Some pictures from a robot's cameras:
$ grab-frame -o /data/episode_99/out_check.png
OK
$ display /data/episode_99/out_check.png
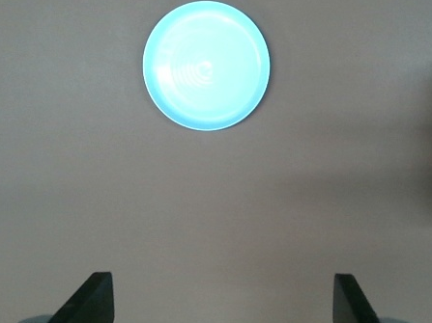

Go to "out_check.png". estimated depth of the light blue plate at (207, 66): 555mm.
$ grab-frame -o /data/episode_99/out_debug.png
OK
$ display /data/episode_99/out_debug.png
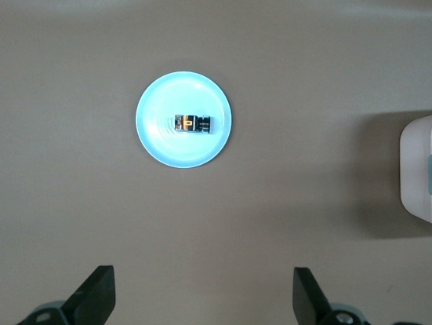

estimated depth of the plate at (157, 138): 605mm.
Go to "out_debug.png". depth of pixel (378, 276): 616mm.
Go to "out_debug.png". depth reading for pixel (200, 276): 622mm.
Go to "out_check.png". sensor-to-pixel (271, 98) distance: 559mm.
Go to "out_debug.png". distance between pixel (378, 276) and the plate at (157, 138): 535mm.
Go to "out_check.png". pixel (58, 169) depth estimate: 613mm.
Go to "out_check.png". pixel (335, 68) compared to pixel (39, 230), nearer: Pixel (335, 68).
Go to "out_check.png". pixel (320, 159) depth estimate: 567mm.
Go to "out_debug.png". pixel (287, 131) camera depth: 606mm.
